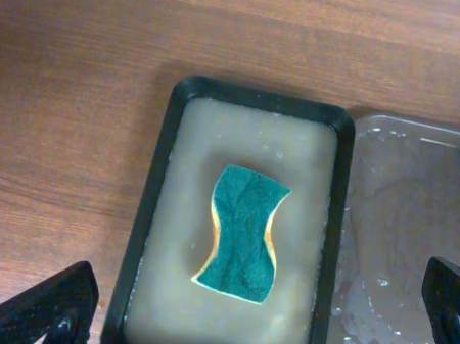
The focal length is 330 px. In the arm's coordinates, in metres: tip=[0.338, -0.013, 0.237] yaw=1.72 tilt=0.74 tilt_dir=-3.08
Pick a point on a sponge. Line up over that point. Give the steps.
Sponge: pixel (242, 233)
Going straight down, the gripper lands at: (241, 263)
Error right in the image ≈ 0.000 m
Error up in the image ≈ 0.026 m
Image right, in the arm's axes = (cos(yaw), sin(yaw)) = (cos(1.72), sin(1.72)) = (-0.149, 0.989)
Image up, in the arm's axes = (-sin(yaw), cos(yaw)) = (-0.989, -0.149)
Move = error right × image right + error up × image up = 0.000 × (-0.149, 0.989) + 0.026 × (-0.989, -0.149) = (-0.026, -0.004) m
Goal = tip + move = (0.338, -0.013) + (-0.026, -0.004) = (0.312, -0.017) m
Distance to move = √((-0.026)² + (-0.004)²) = 0.026 m
Lined up to begin with (within 0.02 m)? 0.026 ≥ 0.02, so no
